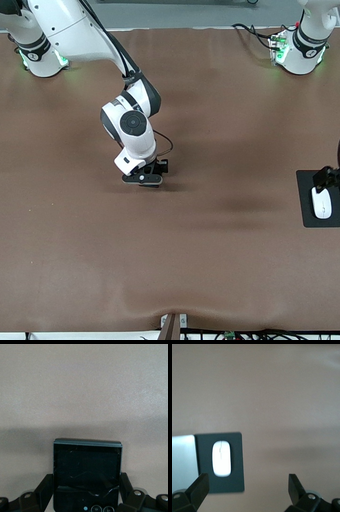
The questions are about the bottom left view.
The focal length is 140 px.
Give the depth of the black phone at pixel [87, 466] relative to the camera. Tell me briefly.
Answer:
The range from the camera to the black phone at pixel [87, 466] is 0.141 m.
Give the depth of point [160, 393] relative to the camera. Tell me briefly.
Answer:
The range from the camera to point [160, 393] is 0.140 m.
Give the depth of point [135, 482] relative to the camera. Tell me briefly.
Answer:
The range from the camera to point [135, 482] is 0.150 m.
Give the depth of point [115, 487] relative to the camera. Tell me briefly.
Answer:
The range from the camera to point [115, 487] is 0.140 m.
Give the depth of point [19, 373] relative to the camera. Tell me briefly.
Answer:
The range from the camera to point [19, 373] is 0.156 m.
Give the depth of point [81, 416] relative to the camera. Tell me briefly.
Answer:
The range from the camera to point [81, 416] is 0.152 m.
